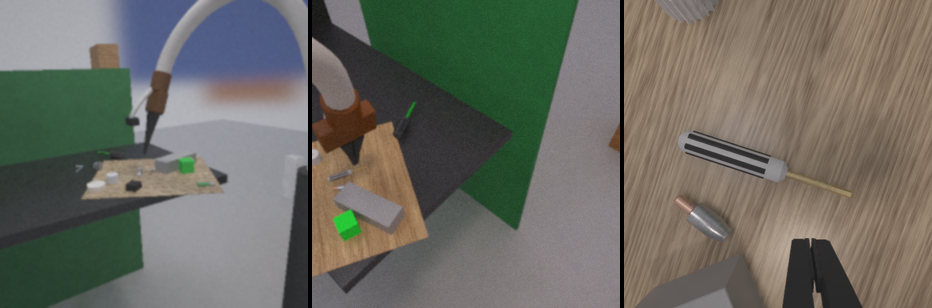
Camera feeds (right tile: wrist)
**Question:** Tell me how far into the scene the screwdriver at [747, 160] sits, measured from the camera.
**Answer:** The z-distance from the camera to the screwdriver at [747, 160] is 12.8 centimetres.

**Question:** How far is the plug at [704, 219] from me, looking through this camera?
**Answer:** In this image, the depth of the plug at [704, 219] is roughly 13.0 centimetres.

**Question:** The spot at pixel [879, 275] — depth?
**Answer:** The range from the camera to the spot at pixel [879, 275] is 13.7 centimetres.

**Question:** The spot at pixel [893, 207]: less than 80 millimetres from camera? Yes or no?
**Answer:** no

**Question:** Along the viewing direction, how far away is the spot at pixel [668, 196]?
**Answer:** The spot at pixel [668, 196] lies at roughly 14.1 centimetres from the camera.

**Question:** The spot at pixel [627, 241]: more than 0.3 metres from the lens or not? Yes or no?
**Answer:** no

